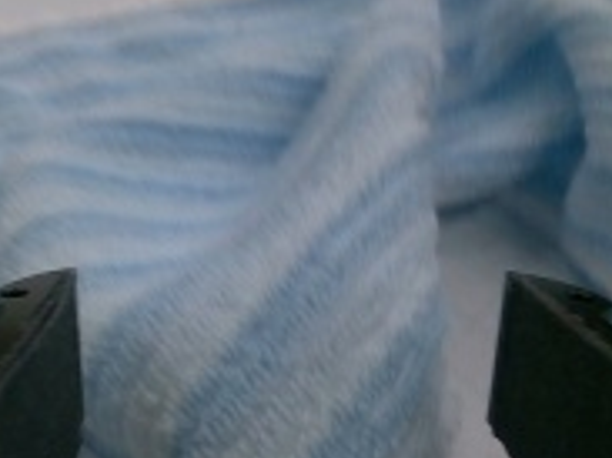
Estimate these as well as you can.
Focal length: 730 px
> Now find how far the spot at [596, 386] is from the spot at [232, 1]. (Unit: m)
Around 0.230 metres, point to point.
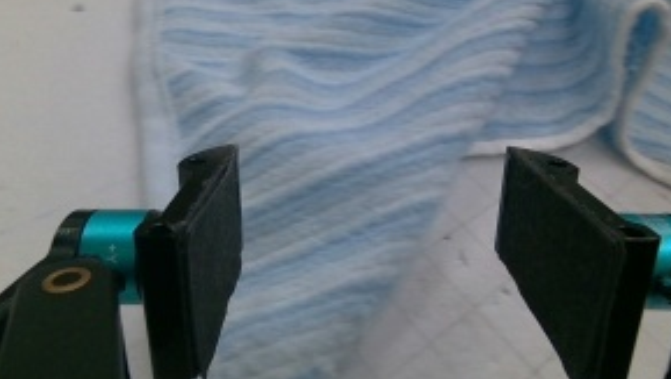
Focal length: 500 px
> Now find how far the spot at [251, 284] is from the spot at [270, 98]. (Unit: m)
Around 0.083 metres, point to point.
